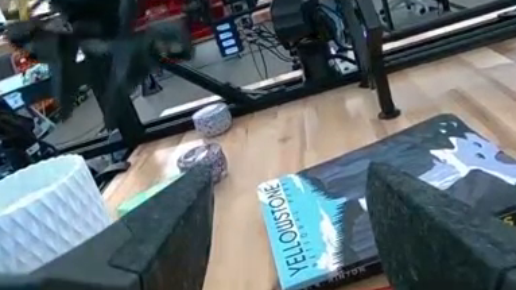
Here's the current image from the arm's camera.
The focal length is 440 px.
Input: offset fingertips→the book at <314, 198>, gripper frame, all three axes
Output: 0.044 m right; 0.164 m down; 0.254 m forward.
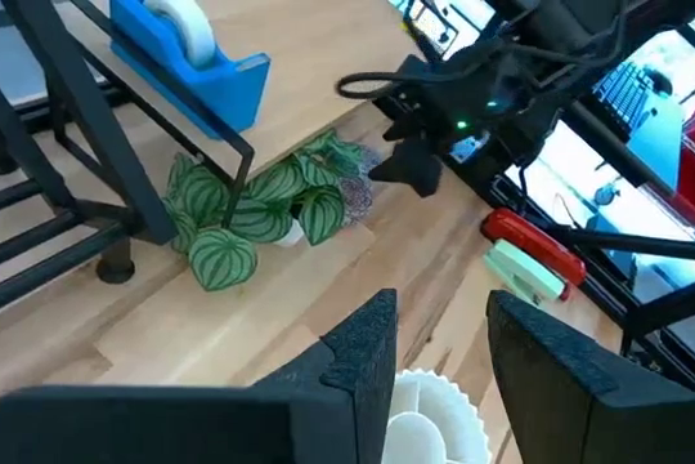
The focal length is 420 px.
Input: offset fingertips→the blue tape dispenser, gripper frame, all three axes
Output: 0.167 m left; 0.094 m up; 0.213 m forward.
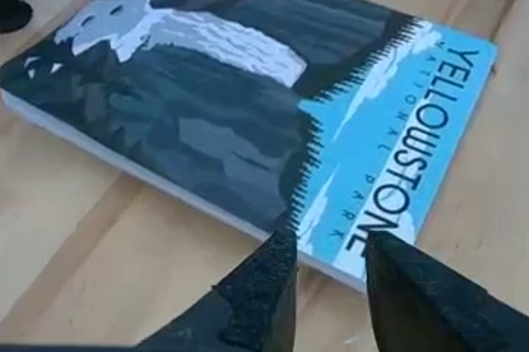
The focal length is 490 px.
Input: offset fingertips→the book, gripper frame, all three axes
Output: 0.017 m left; 0.008 m up; 0.145 m forward.
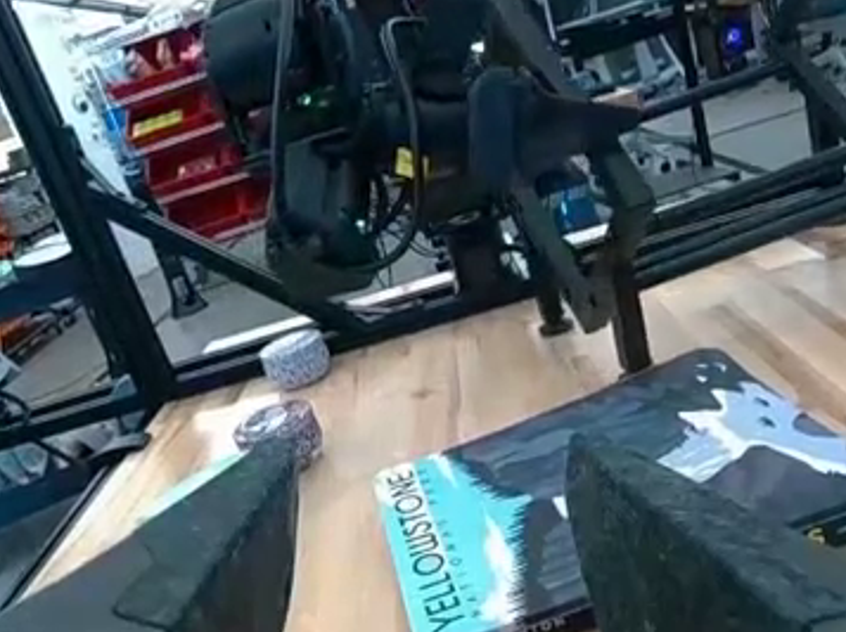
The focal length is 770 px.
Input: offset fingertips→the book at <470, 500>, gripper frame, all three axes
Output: 0.041 m right; 0.164 m down; 0.252 m forward.
